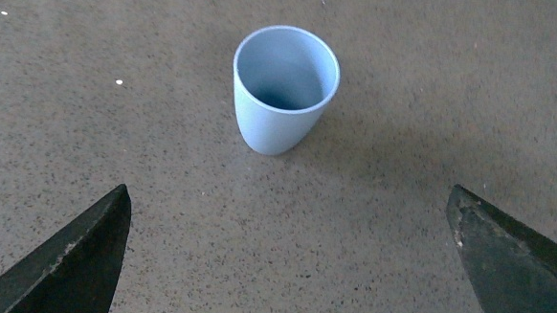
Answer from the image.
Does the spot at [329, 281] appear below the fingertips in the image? yes
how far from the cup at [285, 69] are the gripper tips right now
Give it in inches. approx. 9.3in
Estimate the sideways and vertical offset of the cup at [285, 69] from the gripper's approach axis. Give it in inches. right 0.9in, down 2.3in
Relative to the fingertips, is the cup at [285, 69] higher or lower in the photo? higher
